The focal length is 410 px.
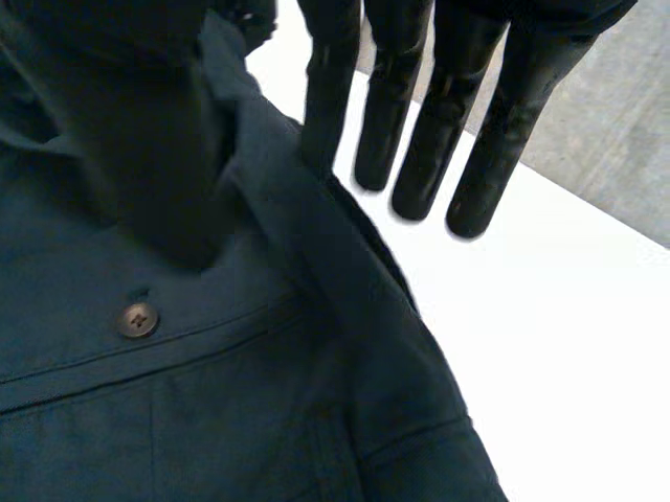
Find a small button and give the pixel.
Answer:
(137, 319)

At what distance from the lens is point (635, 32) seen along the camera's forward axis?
54.7 cm

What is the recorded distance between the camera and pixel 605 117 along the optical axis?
1.933 ft

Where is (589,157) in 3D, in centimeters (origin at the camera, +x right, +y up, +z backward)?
(38.8, 13.6, -61.4)

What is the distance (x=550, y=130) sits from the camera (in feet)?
2.132

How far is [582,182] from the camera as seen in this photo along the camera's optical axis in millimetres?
627

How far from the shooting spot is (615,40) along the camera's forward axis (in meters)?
0.566

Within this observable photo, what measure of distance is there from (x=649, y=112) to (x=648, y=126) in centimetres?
1.8

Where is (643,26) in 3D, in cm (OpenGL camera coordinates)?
(41.2, 29.2, -54.1)

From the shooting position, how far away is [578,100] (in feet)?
2.008

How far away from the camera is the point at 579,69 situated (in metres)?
0.603

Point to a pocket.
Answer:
(158, 366)

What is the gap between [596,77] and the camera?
590mm
